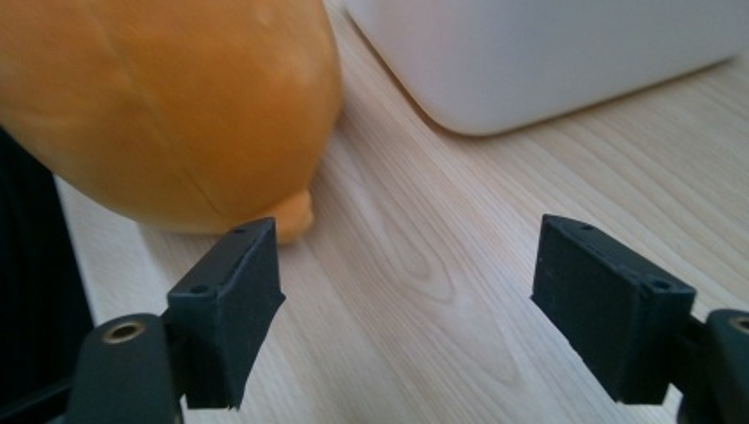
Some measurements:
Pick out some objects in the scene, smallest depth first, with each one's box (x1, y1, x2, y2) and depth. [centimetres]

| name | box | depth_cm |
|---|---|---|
| orange plush toy | [0, 0, 341, 242] | 10.0 |
| white plastic box | [346, 0, 749, 134] | 16.8 |

